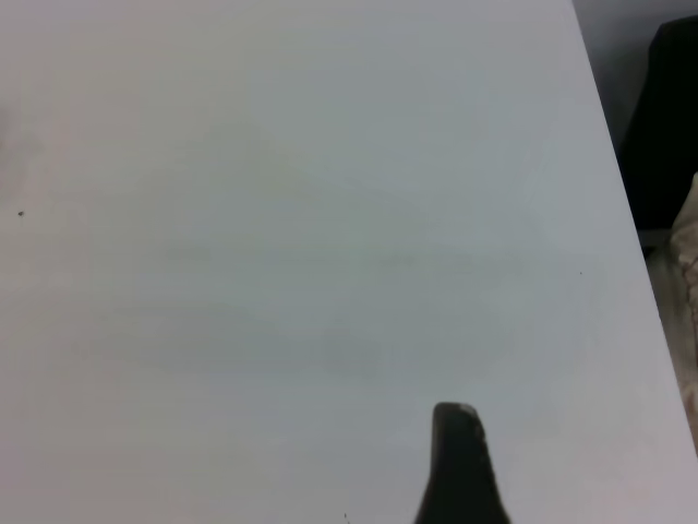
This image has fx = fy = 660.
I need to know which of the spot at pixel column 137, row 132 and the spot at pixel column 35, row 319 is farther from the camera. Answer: the spot at pixel column 137, row 132
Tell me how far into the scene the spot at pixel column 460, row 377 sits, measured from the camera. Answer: 49.2 centimeters
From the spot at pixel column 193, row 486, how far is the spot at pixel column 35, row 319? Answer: 17.6 centimeters
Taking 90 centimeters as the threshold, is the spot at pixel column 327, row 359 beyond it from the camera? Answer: no
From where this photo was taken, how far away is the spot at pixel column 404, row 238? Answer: 55.0 centimeters
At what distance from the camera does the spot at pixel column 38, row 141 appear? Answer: 57.7 centimeters
